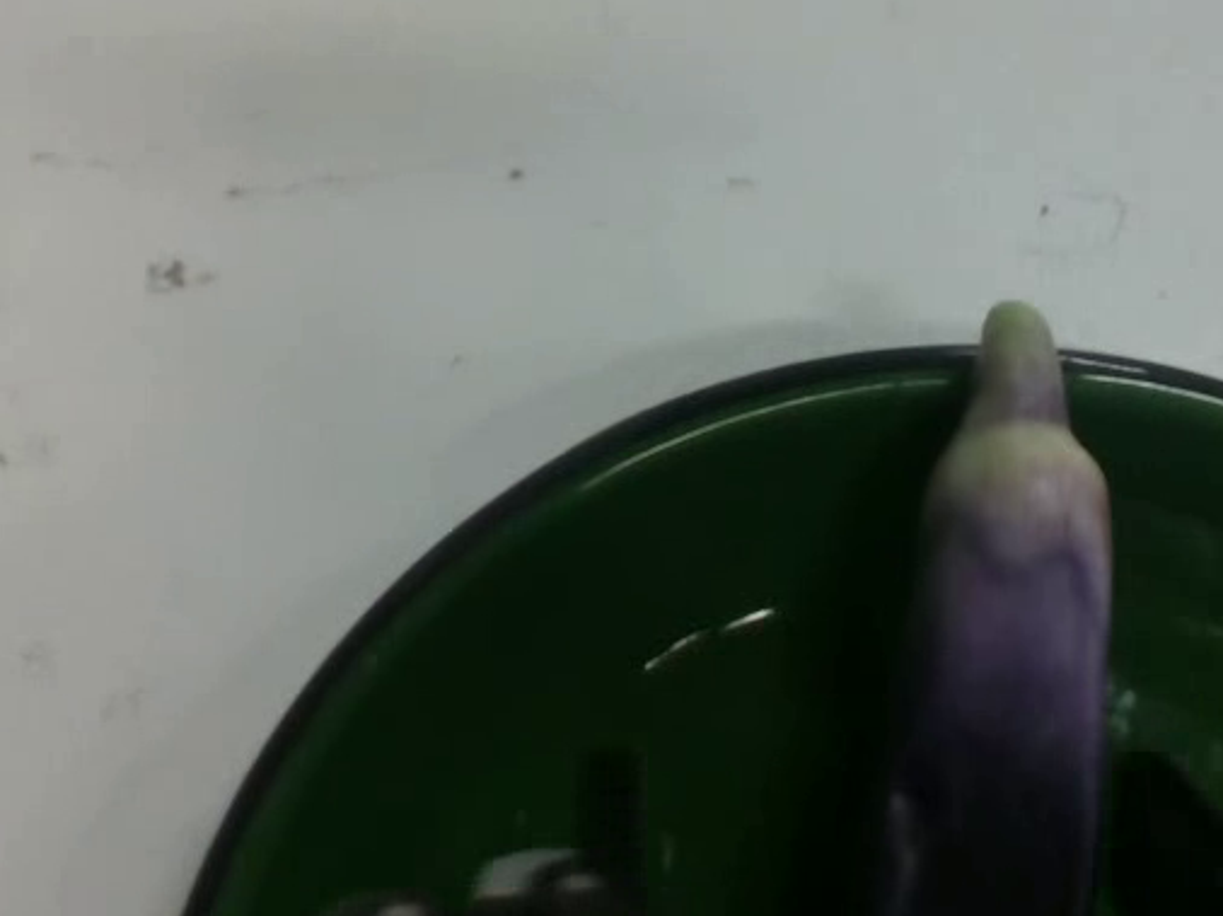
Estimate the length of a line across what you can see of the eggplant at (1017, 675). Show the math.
Real size ≈ 2.6 cm
Opposite edges: (901, 660), (1107, 688)
Size in pixels = √((1107 - 901)² + (688 - 660)²) = 208 px
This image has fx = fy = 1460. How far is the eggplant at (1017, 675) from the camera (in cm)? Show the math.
Distance from the camera = focal length · real size / size in pixels = 1460 · 2.6 / 208 = 18.2 cm
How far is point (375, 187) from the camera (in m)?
0.25
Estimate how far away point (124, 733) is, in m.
0.22
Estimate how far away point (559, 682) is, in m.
0.22
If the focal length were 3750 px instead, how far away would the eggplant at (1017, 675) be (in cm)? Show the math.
Distance from the camera = focal length · real size / size in pixels = 3750 · 2.6 / 208 = 46.9 cm
